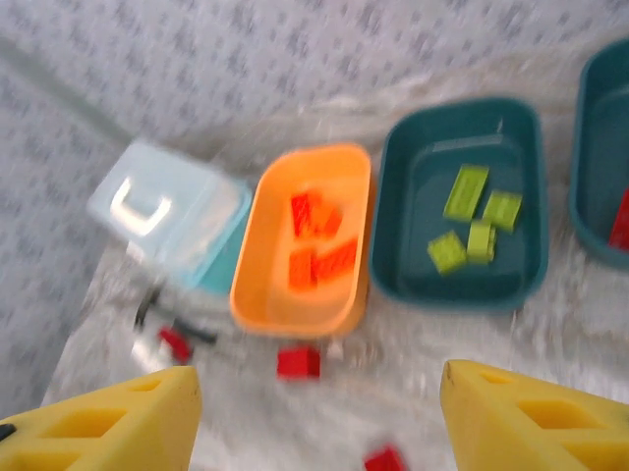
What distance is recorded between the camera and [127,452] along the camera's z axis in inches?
2.40

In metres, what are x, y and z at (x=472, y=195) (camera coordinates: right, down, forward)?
(0.178, -0.046, 0.437)

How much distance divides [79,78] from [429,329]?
761 millimetres

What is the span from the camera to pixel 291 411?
1.429ft

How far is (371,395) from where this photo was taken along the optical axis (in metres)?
0.404

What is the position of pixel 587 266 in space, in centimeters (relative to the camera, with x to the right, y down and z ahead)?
(26.1, 2.9, 36.6)

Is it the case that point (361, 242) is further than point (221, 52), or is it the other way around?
point (221, 52)

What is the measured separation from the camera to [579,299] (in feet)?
1.174

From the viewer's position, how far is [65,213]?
2.446 feet

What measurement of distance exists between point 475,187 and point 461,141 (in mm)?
75

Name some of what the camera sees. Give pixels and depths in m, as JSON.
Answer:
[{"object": "orange bin", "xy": [305, 240], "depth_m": 0.526}]

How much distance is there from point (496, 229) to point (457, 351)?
0.459 ft

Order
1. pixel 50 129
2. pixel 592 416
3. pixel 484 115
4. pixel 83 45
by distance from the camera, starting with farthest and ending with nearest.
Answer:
1. pixel 50 129
2. pixel 83 45
3. pixel 484 115
4. pixel 592 416

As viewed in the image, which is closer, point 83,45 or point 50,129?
point 83,45

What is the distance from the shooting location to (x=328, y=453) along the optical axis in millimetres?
398

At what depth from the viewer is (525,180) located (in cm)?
42.0

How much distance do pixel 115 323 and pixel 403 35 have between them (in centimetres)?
63.7

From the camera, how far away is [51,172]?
0.729 metres
